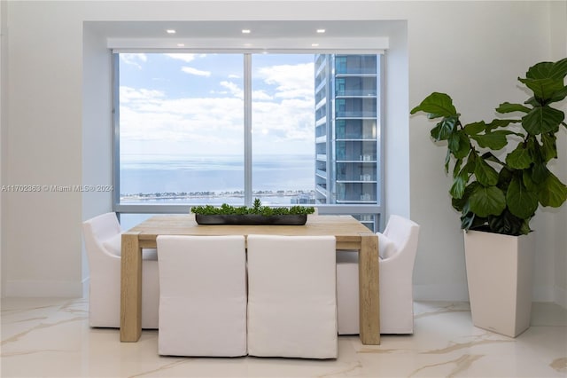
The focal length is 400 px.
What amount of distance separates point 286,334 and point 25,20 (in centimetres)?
366

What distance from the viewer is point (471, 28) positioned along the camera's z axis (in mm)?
3643

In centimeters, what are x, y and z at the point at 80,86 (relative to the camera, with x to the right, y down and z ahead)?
(-189, -95, 372)

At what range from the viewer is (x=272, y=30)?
3.92 m

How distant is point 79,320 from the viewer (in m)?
3.13

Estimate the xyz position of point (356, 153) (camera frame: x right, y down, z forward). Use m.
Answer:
(0.81, -0.39, 4.41)

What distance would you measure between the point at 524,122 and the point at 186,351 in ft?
8.77

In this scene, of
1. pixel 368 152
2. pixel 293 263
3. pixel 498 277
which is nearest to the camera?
pixel 293 263

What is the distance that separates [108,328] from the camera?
9.68 feet

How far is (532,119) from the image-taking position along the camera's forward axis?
2682 millimetres

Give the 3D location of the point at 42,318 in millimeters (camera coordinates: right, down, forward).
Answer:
(-1908, 1030, 3168)

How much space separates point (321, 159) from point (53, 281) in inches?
115

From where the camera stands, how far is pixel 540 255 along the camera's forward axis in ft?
12.1

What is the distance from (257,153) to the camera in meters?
4.41

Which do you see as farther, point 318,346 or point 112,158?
point 112,158

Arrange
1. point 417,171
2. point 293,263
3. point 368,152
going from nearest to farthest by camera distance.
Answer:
point 293,263, point 417,171, point 368,152

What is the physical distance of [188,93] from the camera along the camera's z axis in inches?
172

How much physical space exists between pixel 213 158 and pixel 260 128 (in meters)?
0.61

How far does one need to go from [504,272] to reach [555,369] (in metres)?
0.67

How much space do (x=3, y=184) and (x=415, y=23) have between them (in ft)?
13.4

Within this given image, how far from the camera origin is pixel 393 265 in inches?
110

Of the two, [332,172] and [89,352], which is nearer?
[89,352]

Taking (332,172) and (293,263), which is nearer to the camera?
(293,263)
